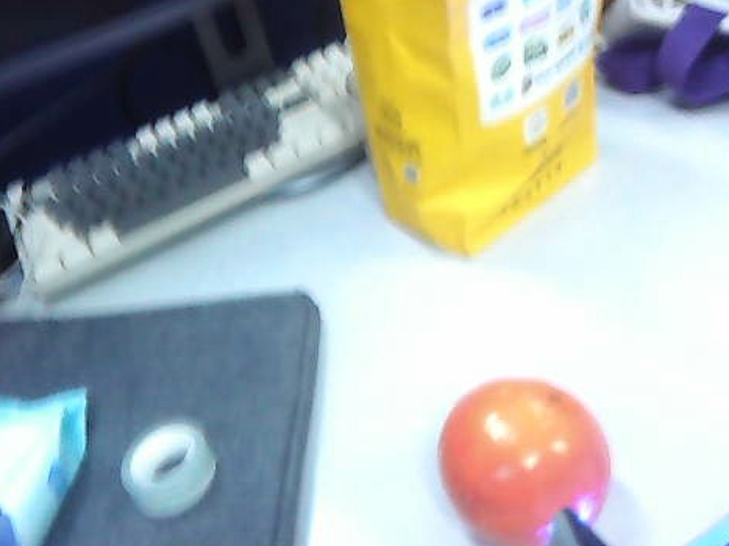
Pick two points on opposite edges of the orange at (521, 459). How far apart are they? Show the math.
Actual span ≈ 7.4 cm
Endpoints: (449, 497), (596, 421)
Apparent span = √((596 − 449)² + (497 − 421)²) = 165 px
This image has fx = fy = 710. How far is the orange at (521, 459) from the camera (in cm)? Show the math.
Depth = focal length × actual span ÷ apparent span = 710 × 7.4 ÷ 165 = 31.8 cm
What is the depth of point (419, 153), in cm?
46.7
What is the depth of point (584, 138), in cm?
54.0
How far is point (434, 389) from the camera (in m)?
0.42
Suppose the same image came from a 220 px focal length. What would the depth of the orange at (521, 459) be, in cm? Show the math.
Depth = focal length × actual span ÷ apparent span = 220 × 7.4 ÷ 165 = 9.9 cm
